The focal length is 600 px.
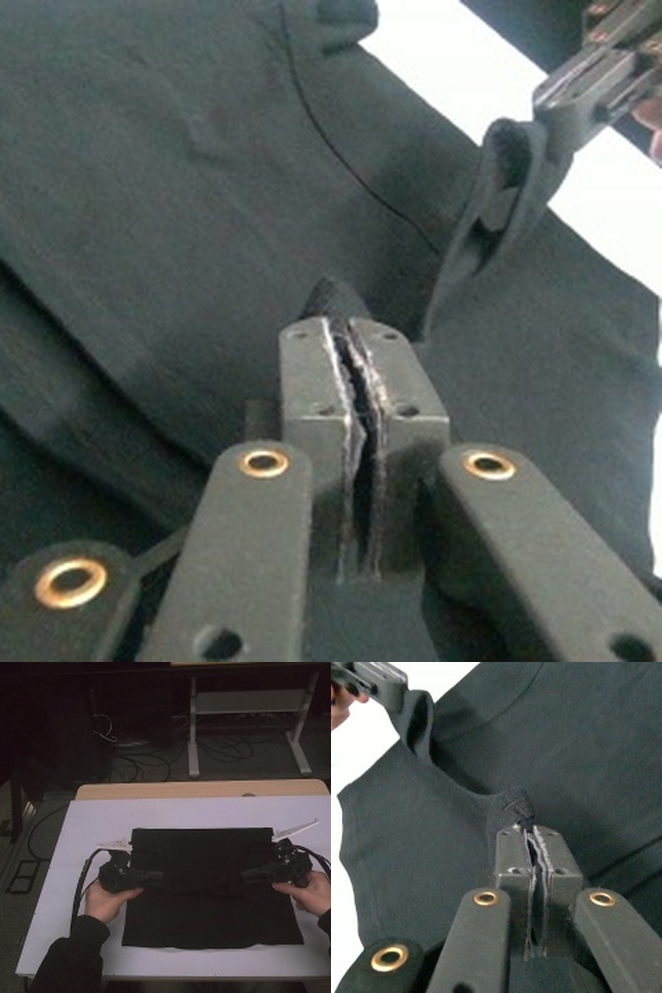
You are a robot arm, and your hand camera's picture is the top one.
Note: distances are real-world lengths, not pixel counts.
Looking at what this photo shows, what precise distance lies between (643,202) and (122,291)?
0.409m

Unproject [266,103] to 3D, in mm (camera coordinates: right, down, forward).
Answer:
(-30, -103, 269)

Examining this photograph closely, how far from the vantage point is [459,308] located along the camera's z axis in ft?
0.828

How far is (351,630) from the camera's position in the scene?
5.85 inches

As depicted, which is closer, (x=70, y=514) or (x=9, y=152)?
(x=70, y=514)

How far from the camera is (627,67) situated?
233 millimetres

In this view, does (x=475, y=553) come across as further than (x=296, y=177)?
No

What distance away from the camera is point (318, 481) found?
84mm

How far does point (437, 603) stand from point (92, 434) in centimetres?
9.9

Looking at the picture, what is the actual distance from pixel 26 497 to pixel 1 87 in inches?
5.70

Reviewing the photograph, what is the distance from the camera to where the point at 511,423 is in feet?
0.754

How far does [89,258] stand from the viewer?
0.573 ft

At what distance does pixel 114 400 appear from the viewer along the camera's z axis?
15.2cm

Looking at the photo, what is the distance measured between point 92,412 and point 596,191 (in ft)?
1.245

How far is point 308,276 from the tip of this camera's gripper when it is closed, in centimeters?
10.7

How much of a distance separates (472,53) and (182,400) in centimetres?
40.4

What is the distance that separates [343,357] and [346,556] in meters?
0.040

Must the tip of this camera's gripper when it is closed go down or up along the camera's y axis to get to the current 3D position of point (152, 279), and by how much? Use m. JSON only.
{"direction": "up", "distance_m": 0.023}

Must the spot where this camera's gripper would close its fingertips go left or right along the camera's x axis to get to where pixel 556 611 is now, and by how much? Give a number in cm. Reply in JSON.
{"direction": "right", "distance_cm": 1.8}

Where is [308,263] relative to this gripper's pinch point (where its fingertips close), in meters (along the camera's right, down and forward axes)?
(-0.010, -0.032, 0.108)

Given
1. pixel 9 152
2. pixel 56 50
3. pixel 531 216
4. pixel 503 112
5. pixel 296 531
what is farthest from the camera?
pixel 503 112

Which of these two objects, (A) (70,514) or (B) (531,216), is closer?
(A) (70,514)

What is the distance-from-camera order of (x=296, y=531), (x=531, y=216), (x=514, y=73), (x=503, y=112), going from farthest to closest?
(x=514, y=73), (x=503, y=112), (x=531, y=216), (x=296, y=531)

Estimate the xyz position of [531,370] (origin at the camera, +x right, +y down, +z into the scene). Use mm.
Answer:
(81, 16, 252)

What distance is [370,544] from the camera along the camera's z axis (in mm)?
86

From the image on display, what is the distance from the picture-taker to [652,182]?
0.487 meters

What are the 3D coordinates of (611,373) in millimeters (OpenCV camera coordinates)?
(124, 19, 275)
